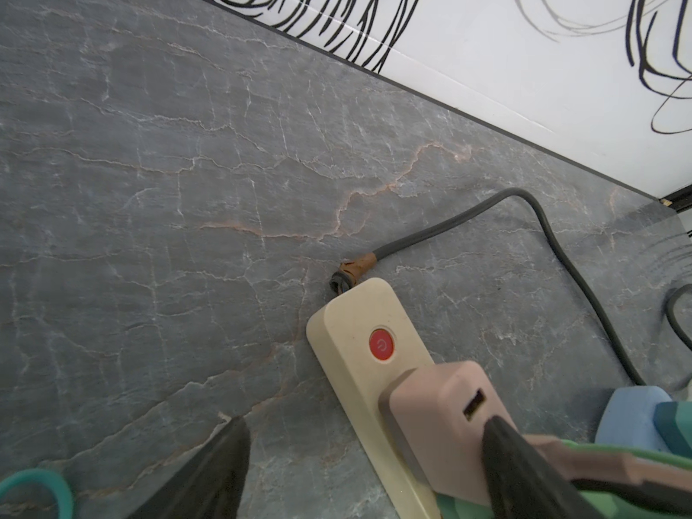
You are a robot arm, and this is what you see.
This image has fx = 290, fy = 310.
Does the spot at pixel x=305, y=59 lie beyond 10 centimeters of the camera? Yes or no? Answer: Yes
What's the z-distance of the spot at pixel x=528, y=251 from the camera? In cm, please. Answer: 27.0 centimeters
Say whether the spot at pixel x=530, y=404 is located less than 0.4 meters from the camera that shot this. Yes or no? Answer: Yes
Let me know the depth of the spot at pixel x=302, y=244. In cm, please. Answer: 18.3 centimeters
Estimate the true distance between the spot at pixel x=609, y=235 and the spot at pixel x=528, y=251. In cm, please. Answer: 17.7 centimeters
